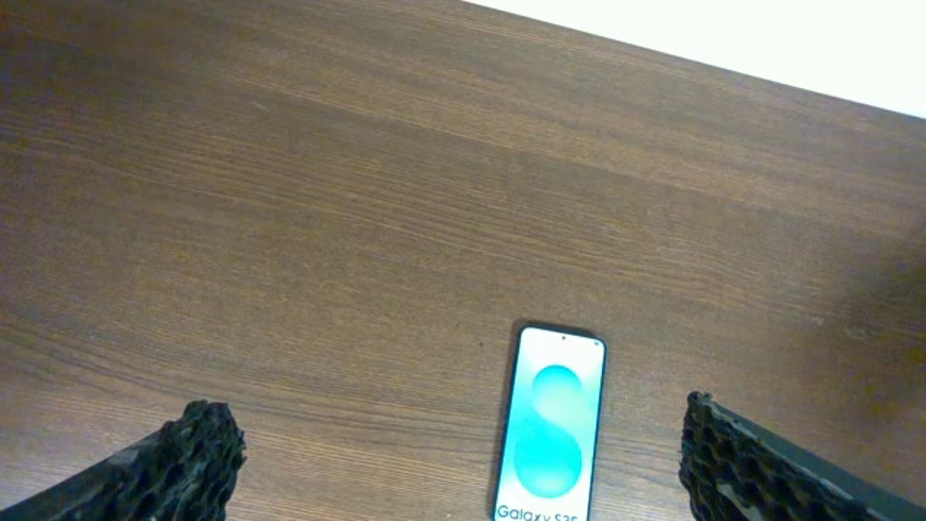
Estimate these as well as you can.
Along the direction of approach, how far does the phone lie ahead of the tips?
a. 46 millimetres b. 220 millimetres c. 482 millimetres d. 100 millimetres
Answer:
b
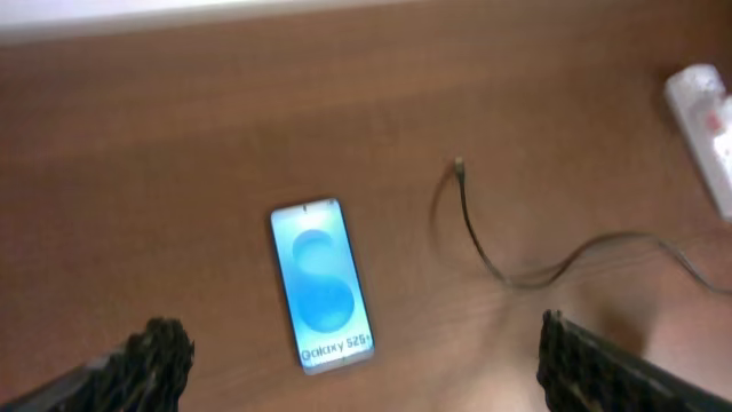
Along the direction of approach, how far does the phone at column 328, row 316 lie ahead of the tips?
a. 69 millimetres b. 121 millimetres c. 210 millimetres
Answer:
c
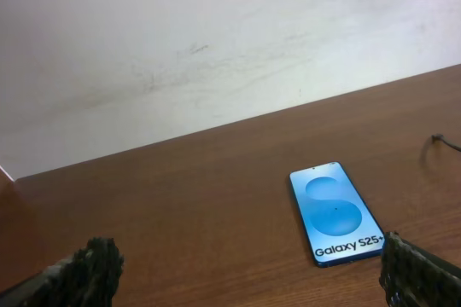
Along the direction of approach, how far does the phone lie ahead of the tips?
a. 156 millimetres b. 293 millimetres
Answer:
a
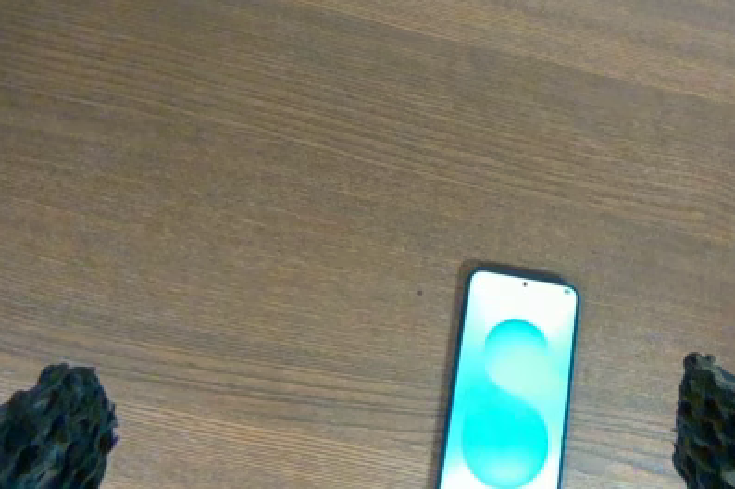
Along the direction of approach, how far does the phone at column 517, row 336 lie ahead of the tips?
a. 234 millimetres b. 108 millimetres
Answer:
a
